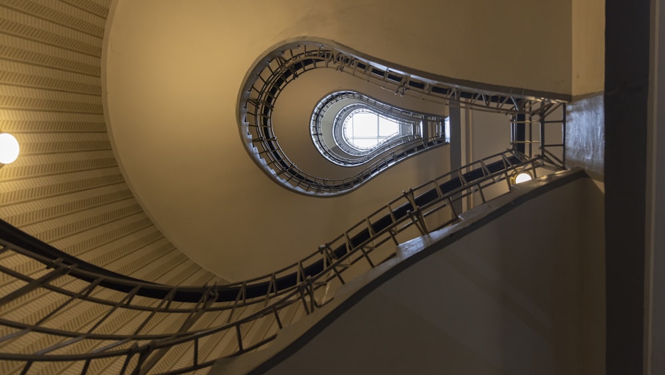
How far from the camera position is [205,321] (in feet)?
14.1

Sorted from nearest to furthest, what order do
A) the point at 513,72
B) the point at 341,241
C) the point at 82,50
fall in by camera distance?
1. the point at 513,72
2. the point at 82,50
3. the point at 341,241

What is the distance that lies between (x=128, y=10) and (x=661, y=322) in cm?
550

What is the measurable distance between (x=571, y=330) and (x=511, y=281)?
637mm

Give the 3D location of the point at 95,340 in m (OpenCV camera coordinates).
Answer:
(-2.12, 1.37, 3.43)

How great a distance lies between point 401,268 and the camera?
242 centimetres

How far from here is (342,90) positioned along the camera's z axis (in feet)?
29.1

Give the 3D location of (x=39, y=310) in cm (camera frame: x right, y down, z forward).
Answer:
(-254, 107, 331)

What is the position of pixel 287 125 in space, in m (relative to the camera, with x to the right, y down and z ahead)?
(-1.03, -1.41, 8.75)

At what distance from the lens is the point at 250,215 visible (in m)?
5.78

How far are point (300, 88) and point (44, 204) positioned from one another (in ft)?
19.3

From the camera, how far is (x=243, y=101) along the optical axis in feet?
16.0

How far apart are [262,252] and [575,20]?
15.8 ft

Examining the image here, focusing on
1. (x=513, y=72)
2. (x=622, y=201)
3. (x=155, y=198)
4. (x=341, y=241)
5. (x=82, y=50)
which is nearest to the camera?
(x=622, y=201)

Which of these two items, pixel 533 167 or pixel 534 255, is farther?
pixel 533 167

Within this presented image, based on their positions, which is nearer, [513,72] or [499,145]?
[513,72]

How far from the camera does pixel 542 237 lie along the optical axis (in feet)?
9.16

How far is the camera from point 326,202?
6375mm

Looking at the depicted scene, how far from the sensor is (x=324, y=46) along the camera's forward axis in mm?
3979

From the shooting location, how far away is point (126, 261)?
455cm

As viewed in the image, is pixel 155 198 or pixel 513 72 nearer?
pixel 513 72

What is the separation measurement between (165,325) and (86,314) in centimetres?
75

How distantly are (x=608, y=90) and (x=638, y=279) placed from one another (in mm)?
1231
